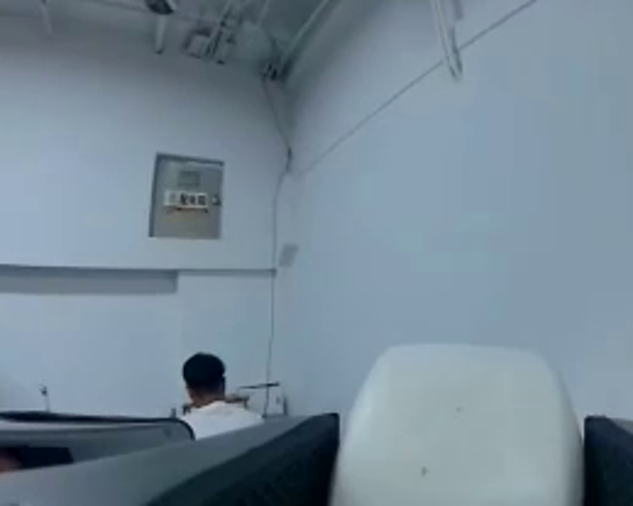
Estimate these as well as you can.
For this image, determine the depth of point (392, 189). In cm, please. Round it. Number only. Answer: 148
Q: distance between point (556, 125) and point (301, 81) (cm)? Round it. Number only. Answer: 197
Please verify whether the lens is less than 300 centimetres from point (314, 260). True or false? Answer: True
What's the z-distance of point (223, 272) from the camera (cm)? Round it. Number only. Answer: 240
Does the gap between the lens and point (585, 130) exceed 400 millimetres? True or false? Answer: True
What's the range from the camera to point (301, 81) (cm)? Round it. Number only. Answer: 244
